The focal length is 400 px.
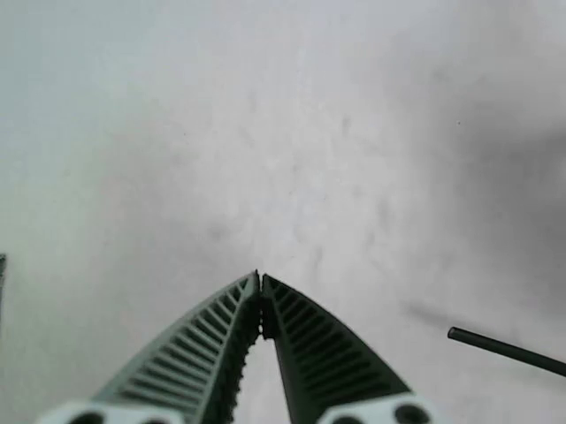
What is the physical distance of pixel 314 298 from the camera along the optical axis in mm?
167

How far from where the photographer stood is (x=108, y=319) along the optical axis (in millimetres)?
179

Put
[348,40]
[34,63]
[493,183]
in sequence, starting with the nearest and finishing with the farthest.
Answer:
[493,183], [348,40], [34,63]

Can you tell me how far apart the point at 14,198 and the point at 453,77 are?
21.4cm

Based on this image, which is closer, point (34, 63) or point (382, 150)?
point (382, 150)

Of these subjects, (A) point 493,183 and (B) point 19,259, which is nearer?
(A) point 493,183

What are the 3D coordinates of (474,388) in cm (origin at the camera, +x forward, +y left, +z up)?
(15.2, -7.6, -6.8)

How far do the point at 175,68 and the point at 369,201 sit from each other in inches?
4.53

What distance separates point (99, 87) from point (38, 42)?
0.159 ft

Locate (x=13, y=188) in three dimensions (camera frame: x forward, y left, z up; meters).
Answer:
(0.201, 0.129, 0.009)

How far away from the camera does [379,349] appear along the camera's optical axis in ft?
0.525

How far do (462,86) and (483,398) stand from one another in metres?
0.127

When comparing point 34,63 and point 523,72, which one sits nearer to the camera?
point 523,72

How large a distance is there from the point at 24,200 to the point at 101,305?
6.7 cm

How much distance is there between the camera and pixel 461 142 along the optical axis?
0.171 metres

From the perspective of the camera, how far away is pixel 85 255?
187 millimetres

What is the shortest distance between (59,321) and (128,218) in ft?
0.181

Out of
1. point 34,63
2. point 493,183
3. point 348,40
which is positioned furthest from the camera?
point 34,63

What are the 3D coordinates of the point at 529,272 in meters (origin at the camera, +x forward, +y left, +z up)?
(0.157, -0.099, -0.025)

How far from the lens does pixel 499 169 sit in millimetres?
166

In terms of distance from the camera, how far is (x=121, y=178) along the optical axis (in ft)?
0.632

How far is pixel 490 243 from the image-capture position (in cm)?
16.1

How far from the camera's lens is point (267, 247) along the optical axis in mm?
175
